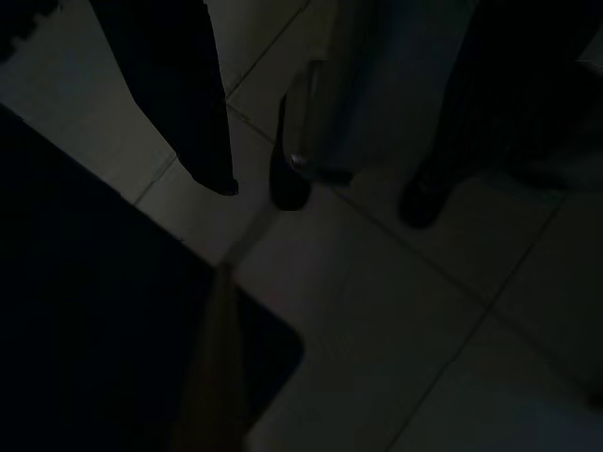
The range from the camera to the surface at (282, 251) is 646mm.
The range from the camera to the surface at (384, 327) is 650mm.
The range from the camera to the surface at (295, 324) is 645mm.
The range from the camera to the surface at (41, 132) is 641mm.
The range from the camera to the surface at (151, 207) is 641mm.
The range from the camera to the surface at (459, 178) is 93mm.
